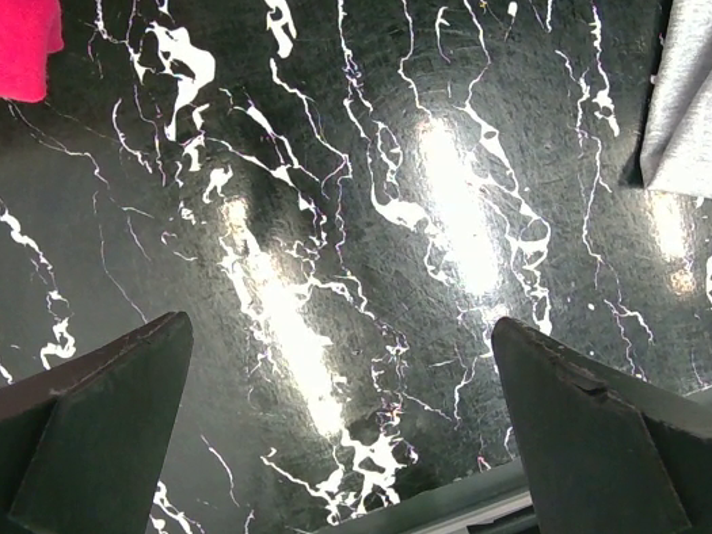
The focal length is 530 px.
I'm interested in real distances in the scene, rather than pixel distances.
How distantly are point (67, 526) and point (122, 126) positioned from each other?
9.31 inches

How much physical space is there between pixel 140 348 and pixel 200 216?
18.5cm

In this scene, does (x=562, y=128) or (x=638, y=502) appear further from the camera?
(x=562, y=128)

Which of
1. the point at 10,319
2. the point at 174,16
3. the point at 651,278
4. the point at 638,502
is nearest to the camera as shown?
the point at 638,502

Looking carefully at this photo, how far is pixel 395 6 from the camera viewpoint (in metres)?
0.273

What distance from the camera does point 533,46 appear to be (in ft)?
0.928

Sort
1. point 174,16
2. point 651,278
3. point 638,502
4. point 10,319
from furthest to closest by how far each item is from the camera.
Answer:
point 651,278, point 10,319, point 174,16, point 638,502

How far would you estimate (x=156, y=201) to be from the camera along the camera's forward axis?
0.285 m

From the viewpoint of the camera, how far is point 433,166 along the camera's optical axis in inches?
11.54

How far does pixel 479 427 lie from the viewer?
0.331 metres

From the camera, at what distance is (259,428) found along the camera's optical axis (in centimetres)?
32.0

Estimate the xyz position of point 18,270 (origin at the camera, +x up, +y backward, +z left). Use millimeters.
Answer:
(-2, -287, 187)

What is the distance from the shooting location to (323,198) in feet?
0.959

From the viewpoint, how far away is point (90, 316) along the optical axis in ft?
0.972

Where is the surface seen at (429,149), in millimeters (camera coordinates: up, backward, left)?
(65, -291, -40)

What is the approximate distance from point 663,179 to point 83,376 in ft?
1.014

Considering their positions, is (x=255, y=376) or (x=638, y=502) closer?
(x=638, y=502)

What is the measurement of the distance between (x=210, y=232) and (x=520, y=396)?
207 millimetres

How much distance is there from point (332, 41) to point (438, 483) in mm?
272

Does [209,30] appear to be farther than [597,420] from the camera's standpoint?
Yes

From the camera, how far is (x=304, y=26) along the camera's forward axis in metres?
0.272

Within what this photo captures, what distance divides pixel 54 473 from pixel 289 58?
24.1cm

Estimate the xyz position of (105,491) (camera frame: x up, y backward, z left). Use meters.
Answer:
(-0.042, -0.098, 0.047)
